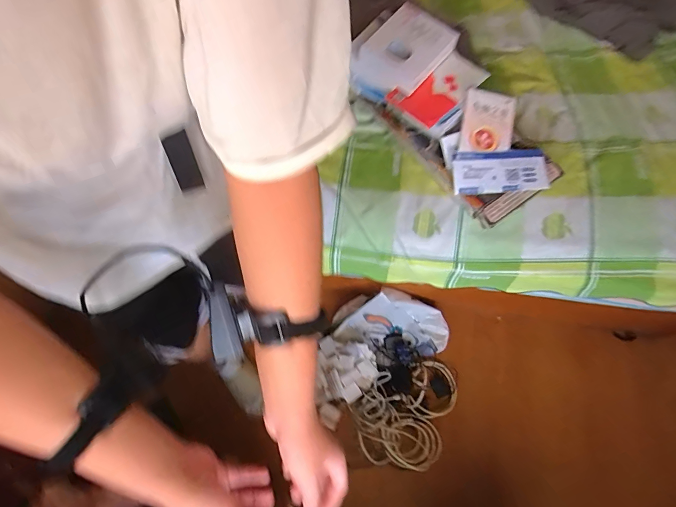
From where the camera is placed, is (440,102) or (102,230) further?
(440,102)

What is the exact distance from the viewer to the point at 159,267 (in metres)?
0.526

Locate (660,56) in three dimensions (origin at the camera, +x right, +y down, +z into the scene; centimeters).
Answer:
(83.5, -51.1, 105.1)

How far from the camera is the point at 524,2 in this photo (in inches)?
42.93

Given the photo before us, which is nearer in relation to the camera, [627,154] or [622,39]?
[627,154]

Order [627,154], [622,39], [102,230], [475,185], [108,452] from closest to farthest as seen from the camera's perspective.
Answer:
1. [108,452]
2. [102,230]
3. [475,185]
4. [627,154]
5. [622,39]

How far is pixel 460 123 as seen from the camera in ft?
2.939

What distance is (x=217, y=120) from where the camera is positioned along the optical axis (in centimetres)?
27.8

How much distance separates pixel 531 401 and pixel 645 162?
2.246 ft

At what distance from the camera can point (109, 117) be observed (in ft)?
0.928

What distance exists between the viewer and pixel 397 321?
1.177 metres

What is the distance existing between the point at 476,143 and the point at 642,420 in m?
0.816

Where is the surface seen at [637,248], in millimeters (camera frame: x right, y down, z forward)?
(671, -11, 906)

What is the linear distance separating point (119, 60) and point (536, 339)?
1227 mm

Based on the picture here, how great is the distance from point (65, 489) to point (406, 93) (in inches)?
40.62

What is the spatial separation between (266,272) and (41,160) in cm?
19.5

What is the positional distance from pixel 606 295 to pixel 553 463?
0.494 metres

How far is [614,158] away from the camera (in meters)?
1.013

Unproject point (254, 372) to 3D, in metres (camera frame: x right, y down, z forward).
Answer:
(-0.251, 0.355, 1.136)

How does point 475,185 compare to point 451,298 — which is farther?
point 451,298

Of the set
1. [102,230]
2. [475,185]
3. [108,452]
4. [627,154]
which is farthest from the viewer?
[627,154]

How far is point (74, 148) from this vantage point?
0.941 feet

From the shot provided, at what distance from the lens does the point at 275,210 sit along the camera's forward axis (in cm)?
34.2
